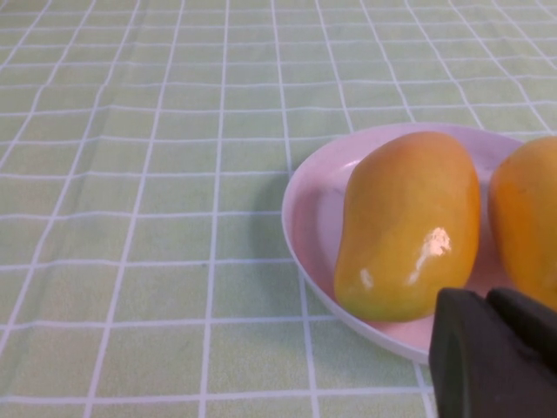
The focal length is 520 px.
Which edge of the photo, left or right, is the mango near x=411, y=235 farther from? -> left
If only the right half of the picture were kept, would the mango be cropped out? -> no
